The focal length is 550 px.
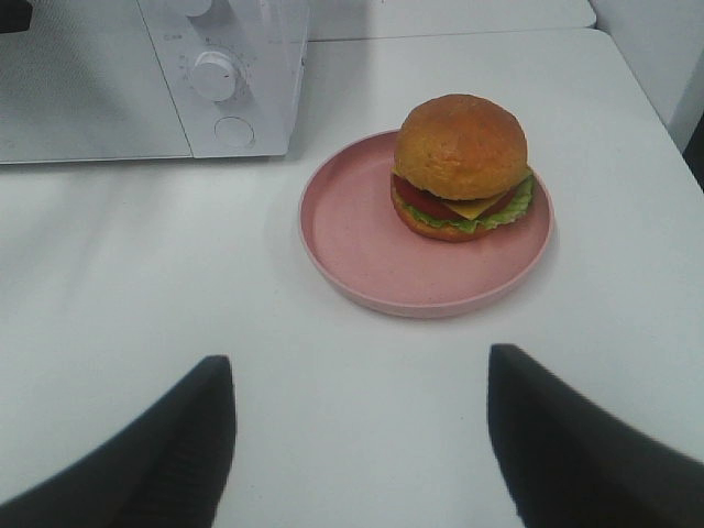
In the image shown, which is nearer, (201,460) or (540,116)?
(201,460)

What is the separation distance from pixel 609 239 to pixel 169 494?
45.4cm

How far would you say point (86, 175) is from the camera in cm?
55.0

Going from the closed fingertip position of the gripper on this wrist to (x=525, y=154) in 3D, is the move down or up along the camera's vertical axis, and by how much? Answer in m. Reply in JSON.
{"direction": "up", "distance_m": 0.101}

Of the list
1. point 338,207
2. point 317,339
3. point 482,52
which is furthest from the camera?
point 482,52

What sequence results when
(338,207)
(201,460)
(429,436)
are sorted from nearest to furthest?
1. (201,460)
2. (429,436)
3. (338,207)

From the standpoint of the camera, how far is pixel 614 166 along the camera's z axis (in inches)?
20.48

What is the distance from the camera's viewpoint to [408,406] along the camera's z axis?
1.232ft

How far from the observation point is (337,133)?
1.884ft

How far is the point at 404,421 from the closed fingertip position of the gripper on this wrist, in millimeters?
265

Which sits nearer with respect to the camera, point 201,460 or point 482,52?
point 201,460

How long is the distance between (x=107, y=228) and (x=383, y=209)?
0.821ft

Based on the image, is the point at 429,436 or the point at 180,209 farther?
the point at 180,209

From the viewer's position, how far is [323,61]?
0.667 meters

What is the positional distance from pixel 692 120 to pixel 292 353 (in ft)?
1.433

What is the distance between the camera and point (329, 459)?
1.165 ft

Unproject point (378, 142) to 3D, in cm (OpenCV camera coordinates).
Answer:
(2.5, -9.8, 52.6)

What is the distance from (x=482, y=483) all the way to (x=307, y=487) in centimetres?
10.8

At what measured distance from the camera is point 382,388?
15.16 inches

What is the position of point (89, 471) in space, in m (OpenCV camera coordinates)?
(-0.034, 0.029, 0.072)

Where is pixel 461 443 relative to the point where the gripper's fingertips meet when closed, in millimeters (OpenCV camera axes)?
(70, 97, 237)

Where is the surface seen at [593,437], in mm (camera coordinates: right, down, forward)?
(35, 28, 82)

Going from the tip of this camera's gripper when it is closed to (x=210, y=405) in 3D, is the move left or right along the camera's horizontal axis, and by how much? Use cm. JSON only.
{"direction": "left", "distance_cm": 2.6}

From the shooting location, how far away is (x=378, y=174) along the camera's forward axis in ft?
1.721

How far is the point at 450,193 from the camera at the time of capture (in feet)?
1.385

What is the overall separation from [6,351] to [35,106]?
215 millimetres

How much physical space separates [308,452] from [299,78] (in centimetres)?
39.7
